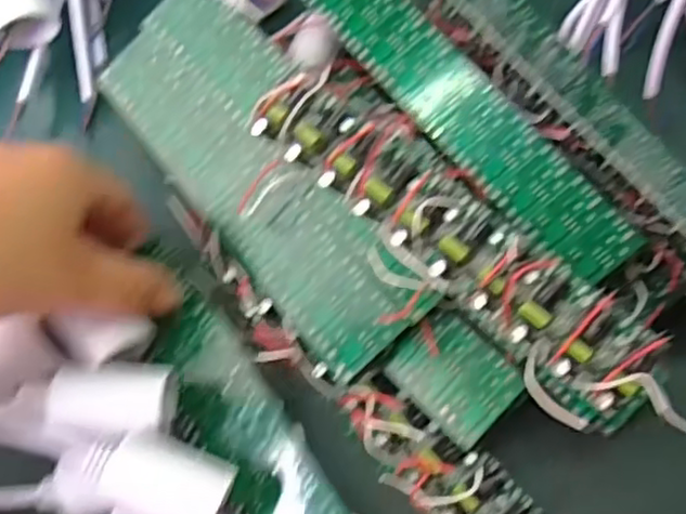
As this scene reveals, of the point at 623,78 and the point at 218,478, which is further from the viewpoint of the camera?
the point at 623,78

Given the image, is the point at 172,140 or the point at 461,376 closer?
the point at 461,376

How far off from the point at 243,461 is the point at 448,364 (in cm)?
9.5

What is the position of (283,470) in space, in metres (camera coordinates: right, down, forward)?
(-0.024, 0.089, 0.312)

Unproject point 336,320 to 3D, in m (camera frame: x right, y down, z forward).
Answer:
(-0.002, 0.027, 0.315)

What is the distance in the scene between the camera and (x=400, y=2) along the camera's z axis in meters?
0.36

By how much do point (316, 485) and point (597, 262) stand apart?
150 millimetres

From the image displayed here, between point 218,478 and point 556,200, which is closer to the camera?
point 218,478

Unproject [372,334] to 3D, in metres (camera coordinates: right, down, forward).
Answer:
(0.012, 0.033, 0.309)

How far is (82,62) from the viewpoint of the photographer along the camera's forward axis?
0.40m

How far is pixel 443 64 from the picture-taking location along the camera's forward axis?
0.35 m

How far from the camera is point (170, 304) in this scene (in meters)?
0.32

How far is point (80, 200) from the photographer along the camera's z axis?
11.36 inches

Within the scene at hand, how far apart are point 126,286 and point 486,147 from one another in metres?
0.17

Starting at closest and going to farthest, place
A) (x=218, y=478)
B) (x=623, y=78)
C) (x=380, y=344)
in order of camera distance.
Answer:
(x=218, y=478) < (x=380, y=344) < (x=623, y=78)

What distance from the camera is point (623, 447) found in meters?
0.31

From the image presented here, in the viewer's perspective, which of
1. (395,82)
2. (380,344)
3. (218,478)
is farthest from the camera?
(395,82)

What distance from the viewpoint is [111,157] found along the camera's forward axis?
15.98 inches

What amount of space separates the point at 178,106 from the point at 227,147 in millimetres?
36

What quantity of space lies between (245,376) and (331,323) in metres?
0.04

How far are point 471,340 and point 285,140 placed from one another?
11.9cm

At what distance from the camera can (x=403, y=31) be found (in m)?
0.35

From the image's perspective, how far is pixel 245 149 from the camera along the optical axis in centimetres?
34.4
